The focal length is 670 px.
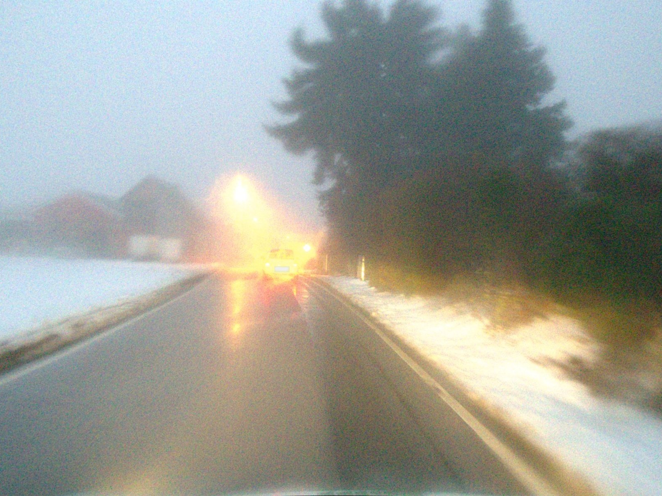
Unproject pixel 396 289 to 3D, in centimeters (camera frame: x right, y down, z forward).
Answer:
(196, 119, 1984)

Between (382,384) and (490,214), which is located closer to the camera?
(382,384)

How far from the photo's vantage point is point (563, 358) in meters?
8.55

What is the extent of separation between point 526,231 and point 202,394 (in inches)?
205

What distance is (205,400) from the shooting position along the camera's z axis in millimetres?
6658

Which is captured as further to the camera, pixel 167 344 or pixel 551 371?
pixel 167 344

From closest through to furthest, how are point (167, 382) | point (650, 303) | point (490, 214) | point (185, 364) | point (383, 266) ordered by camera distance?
point (650, 303), point (167, 382), point (185, 364), point (490, 214), point (383, 266)

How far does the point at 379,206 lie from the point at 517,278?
9138mm

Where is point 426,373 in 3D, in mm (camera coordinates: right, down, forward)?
(1193, 1498, 8350)

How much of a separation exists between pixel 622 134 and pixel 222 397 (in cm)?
616

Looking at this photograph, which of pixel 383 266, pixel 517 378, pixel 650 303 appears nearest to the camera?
pixel 650 303

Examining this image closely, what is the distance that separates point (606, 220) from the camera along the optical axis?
7969 mm

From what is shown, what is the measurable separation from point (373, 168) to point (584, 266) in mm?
28362

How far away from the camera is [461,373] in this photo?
27.3ft

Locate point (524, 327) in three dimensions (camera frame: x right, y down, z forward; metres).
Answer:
(3.05, 1.20, 10.49)

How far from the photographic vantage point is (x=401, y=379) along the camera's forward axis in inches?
308

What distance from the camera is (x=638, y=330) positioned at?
7.95 metres

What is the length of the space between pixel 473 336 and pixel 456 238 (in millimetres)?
3585

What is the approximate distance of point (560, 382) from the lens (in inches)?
313

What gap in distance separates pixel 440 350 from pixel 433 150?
18554mm

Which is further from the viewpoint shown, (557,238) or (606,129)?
(606,129)

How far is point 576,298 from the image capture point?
25.6 feet

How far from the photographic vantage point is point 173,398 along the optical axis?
6611mm
